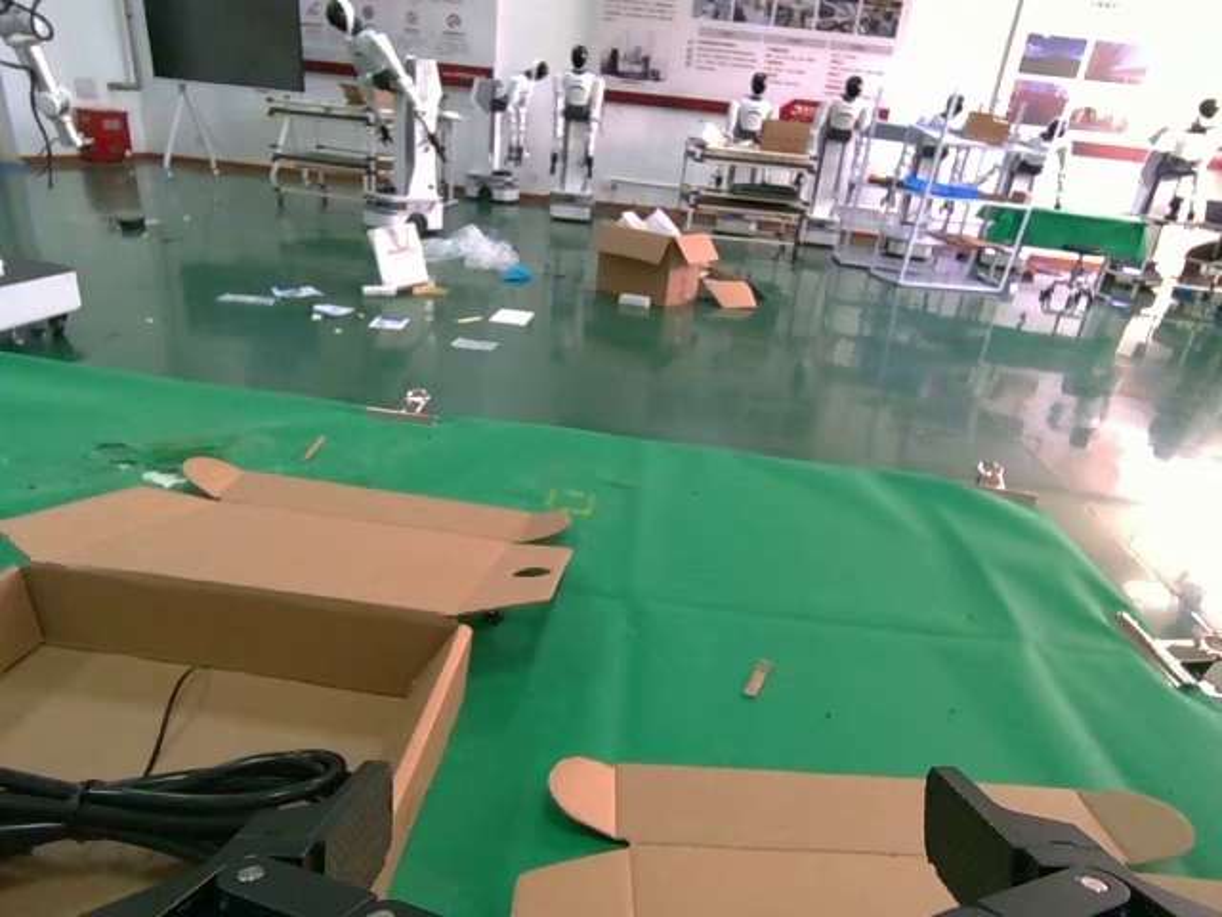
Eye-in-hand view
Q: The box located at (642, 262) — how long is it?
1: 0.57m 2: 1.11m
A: 1
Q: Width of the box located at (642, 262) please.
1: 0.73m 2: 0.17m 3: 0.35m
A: 3
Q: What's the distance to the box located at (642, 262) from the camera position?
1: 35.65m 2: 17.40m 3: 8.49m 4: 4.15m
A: 4
